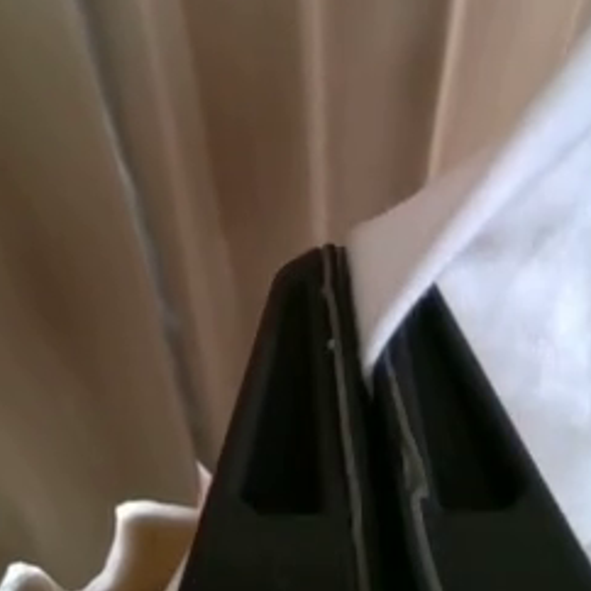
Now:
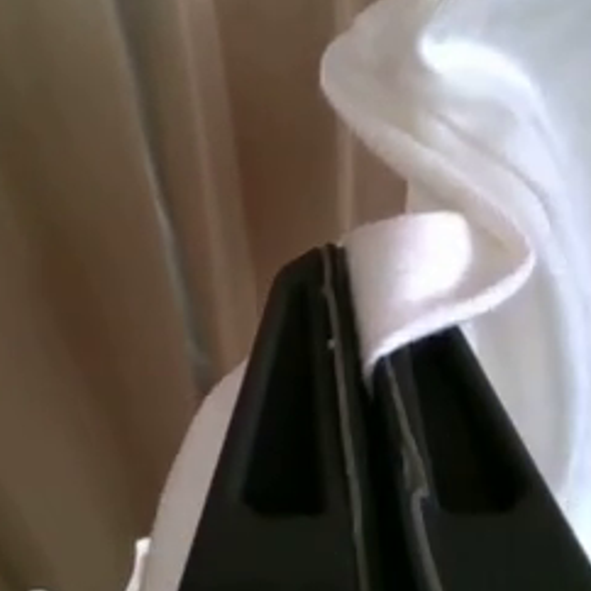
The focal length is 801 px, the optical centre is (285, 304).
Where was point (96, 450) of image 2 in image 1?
[69, 429]
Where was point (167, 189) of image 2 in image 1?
[130, 164]
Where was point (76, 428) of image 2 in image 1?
[47, 408]
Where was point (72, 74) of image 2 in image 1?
[25, 46]
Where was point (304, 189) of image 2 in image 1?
[274, 161]
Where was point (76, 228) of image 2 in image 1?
[38, 205]
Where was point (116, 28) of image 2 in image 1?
out of view
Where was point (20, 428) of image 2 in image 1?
out of view
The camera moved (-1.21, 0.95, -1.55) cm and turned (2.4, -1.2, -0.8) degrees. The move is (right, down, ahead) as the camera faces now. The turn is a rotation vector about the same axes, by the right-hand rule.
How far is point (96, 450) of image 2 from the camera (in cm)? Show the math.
Same point in image 1: (69, 429)
Lens distortion: small
Corrected for the turn = (69, 429) rotated by (-2.4, 1.2, 0.8) degrees = (83, 460)
Parallax in x = 83 − 96 = -13 px
Pixels from centre = 83 − 285 = -202 px
Depth = (focal length × move right − pixels from centre × move ahead) / parallax = (801 × (-1.21) − (-202) × (-1.55)) / (-13) = (-969.21 − 313.1) / (-13) = -1282.31 / (-13) = 98.6 cm
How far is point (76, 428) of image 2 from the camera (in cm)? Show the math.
Same point in image 1: (47, 408)
Lens distortion: small
Corrected for the turn = (47, 408) rotated by (-2.4, 1.2, 0.8) degrees = (62, 438)
Parallax in x = 62 − 76 = -14 px
Pixels from centre = 62 − 285 = -223 px
Depth = (focal length × move right − pixels from centre × move ahead) / parallax = (801 × (-1.21) − (-223) × (-1.55)) / (-14) = (-969.21 − 345.65) / (-14) = -1314.86 / (-14) = 93.9 cm
